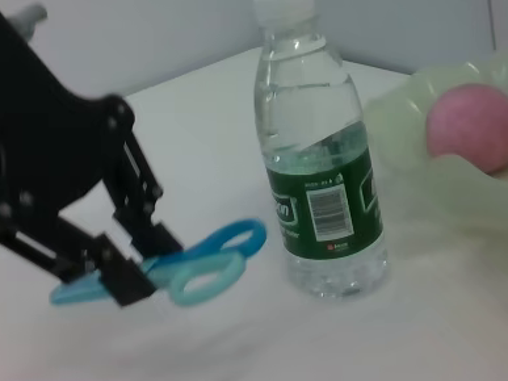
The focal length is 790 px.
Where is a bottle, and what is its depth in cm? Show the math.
Location: (309, 117)
Opposite edges: (262, 151), (365, 129)
Size in the image = sqrt((365 - 262)^2 + (151 - 129)^2) = 105 px
Physical size: about 5.8 cm
Depth = focal length * physical size / size in the image = 790 * 5.8 / 105 = 43.6 cm
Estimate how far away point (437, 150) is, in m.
0.543
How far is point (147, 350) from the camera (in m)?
0.448
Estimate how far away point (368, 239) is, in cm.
44.4
